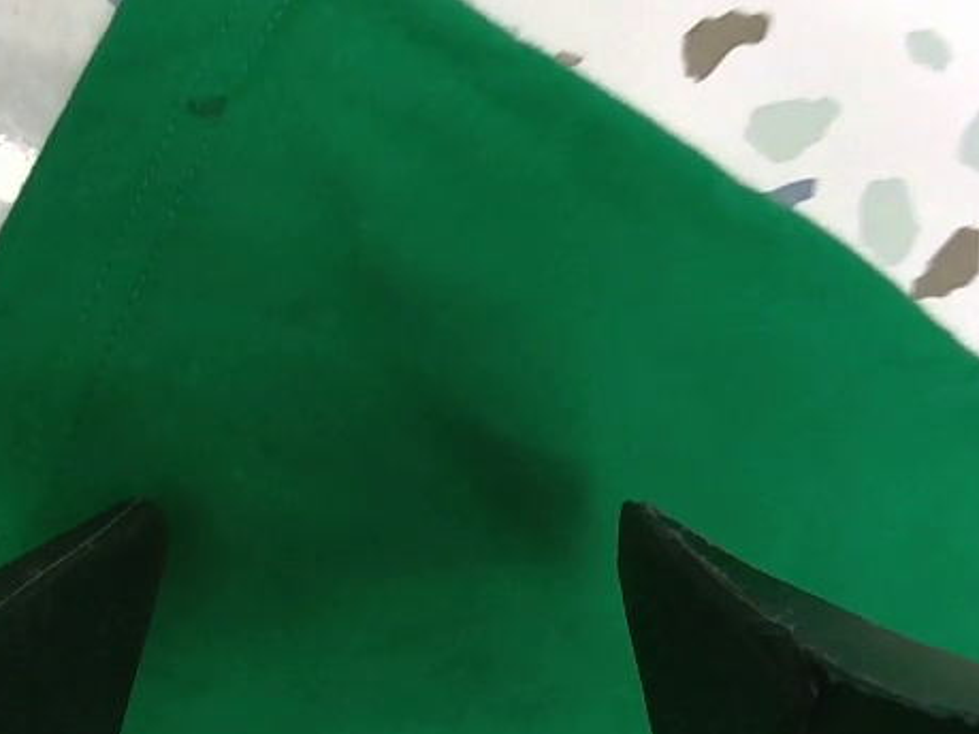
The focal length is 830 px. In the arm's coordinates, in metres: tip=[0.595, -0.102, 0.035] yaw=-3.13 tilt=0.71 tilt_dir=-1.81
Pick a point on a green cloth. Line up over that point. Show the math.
Green cloth: at (344, 282)
Where the gripper would land: (376, 498)
Error right in the picture: about -0.006 m
Error up in the picture: about 0.041 m
Picture right, in the arm's axes = (cos(yaw), sin(yaw)) = (cos(-3.13), sin(-3.13)) = (-1.000, -0.012)
Picture up, in the arm's axes = (-sin(yaw), cos(yaw)) = (0.012, -1.000)
Move = error right * picture right + error up * picture up = -0.006 * (-1.000, -0.012) + 0.041 * (0.012, -1.000) = (0.006, -0.041) m
Target = tip + move = (0.595, -0.102) + (0.006, -0.041) = (0.601, -0.143) m
Length of the move = sqrt(0.006^2 + (-0.041)^2) = 0.041 m
Already lined up (within 0.02 m)? 0.041 >= 0.02, so no
